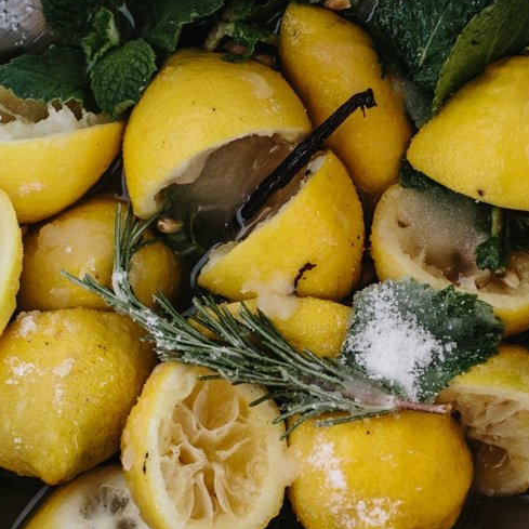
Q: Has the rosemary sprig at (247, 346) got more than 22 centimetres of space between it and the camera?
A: Yes
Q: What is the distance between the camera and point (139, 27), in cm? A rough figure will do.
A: 52 centimetres
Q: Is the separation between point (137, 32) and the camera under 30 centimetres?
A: No
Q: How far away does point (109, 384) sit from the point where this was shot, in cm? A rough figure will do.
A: 50 centimetres
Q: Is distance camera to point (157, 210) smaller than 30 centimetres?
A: No
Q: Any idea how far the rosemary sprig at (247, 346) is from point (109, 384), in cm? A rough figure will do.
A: 5 centimetres
